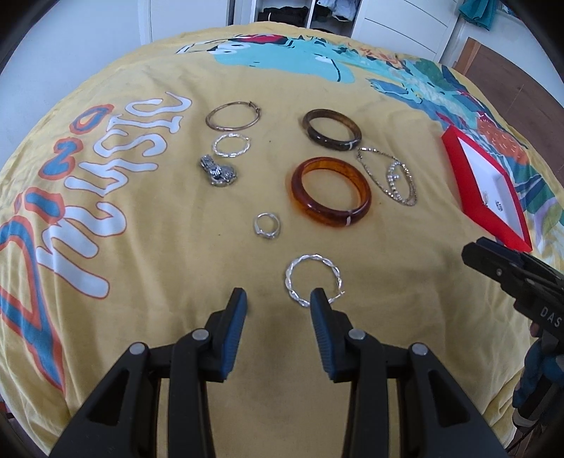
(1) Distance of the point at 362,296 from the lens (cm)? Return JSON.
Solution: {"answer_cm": 14.4}
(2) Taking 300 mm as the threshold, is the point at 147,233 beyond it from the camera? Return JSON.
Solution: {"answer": false}
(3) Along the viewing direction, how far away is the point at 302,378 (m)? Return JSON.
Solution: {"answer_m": 0.110}
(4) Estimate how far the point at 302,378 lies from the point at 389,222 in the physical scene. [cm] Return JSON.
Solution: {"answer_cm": 15.1}
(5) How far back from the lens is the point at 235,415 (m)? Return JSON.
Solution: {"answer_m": 0.093}
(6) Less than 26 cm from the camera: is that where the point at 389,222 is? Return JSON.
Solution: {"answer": true}
